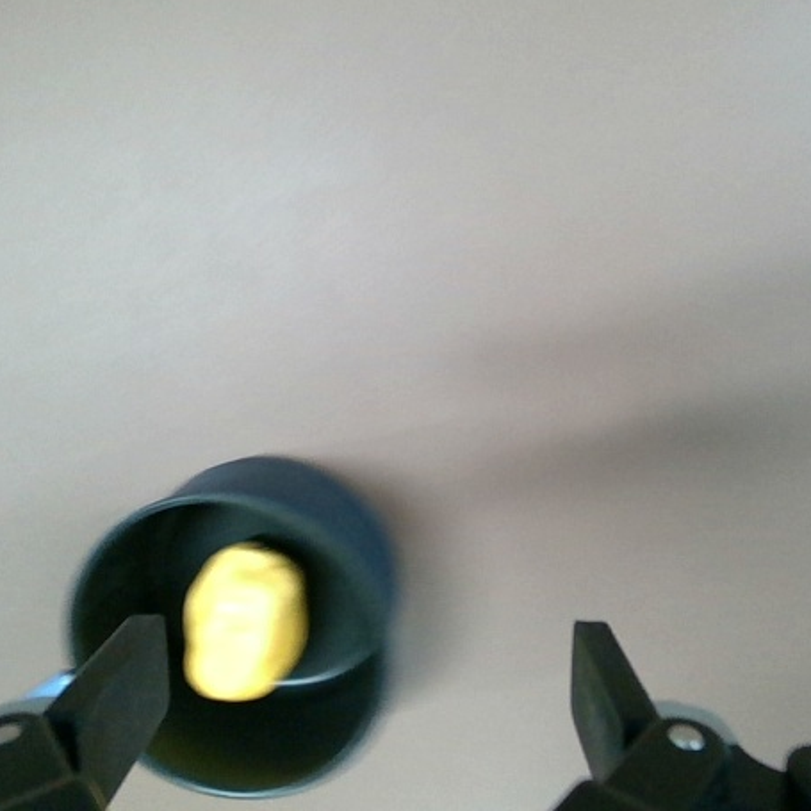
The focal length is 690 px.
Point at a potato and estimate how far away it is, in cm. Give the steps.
Position in the image: (245, 622)
Edge pixels: (245, 542), (245, 701)
Size in pixels = 701 - 542 = 159 px
True size ≈ 8.1 cm
Distance from the camera = focal length * true size / size in pixels = 690 * 8.1 / 159 = 35.2 cm
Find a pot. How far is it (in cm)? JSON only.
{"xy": [275, 747], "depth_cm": 38.0}
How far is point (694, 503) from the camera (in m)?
0.398
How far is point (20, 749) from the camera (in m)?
0.102
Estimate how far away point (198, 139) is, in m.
0.385
